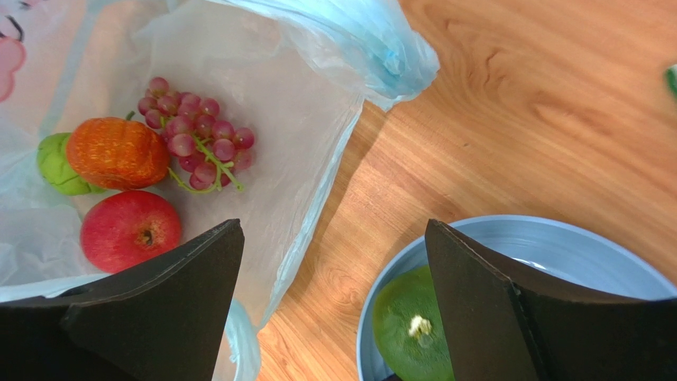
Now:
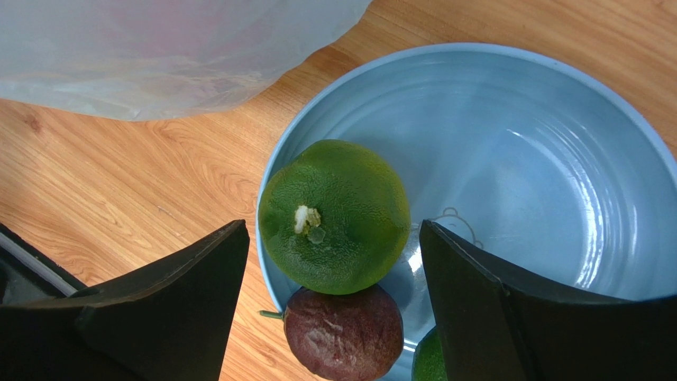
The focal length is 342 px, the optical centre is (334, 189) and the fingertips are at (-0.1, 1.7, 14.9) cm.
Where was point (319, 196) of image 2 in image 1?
[432, 311]
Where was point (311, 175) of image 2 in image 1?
[427, 294]
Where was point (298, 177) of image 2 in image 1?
[416, 293]
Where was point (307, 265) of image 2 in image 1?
[412, 362]
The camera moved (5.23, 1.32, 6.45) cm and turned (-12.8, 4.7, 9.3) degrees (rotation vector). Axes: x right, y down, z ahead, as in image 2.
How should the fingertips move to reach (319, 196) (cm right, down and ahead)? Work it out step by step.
Same point in image 1: (432, 311)
Lens distortion: small
Without the rotation = (432, 311) rotated by (12.8, -4.7, -9.3) degrees = (410, 215)
Parallax in x = 410 − 319 = 91 px
Pixels from centre = 410 − 334 = 76 px
Depth = (focal length × move right − pixels from centre × move ahead) / parallax = (342 × 5.23 − 76 × 6.45) / 91 = (1788.66 − 490.2) / 91 = 1298.46 / 91 = 14.3 cm
Right of the camera = (x − centre x) × depth / focal length = (319 − 334) × 14.3 / 342 = -0.6 cm
Down from the camera = (y − centre y) × depth / focal length = (196 − 189) × 14.3 / 342 = 0.3 cm
From the fingertips = (right, down, depth) − fingertips = (-0.6, 0.3, 14.3) − (-0.1, 1.7, 14.9) = (-0.5, -1.4, -0.6) cm
Between the fingers? maybe
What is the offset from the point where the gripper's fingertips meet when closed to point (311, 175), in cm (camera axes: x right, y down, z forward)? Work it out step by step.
Same point in image 1: (427, 294)
Lens distortion: small
Without the rotation = (427, 294) rotated by (12.8, -4.7, -9.3) degrees = (403, 201)
Parallax in x = 403 − 311 = 92 px
Pixels from centre = 403 − 334 = 69 px
Depth = (focal length × move right − pixels from centre × move ahead) / parallax = (342 × 5.23 − 69 × 6.45) / 92 = (1788.66 − 445.05) / 92 = 1343.61 / 92 = 14.6 cm
Right of the camera = (x − centre x) × depth / focal length = (311 − 334) × 14.6 / 342 = -1.0 cm
Down from the camera = (y − centre y) × depth / focal length = (175 − 189) × 14.6 / 342 = -0.6 cm
From the fingertips = (right, down, depth) − fingertips = (-1.0, -0.6, 14.6) − (-0.1, 1.7, 14.9) = (-0.9, -2.3, -0.3) cm
Between the fingers? no
